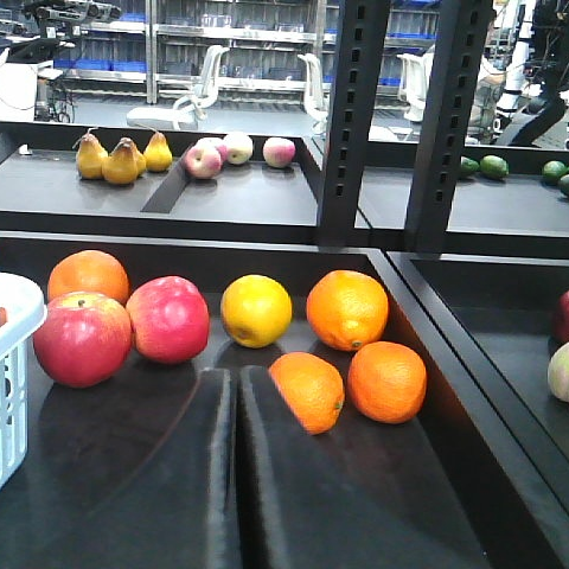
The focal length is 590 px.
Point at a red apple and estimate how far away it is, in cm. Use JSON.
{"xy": [166, 308], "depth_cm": 58.7}
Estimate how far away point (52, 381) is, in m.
0.590
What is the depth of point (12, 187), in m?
1.166
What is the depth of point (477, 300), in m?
0.815
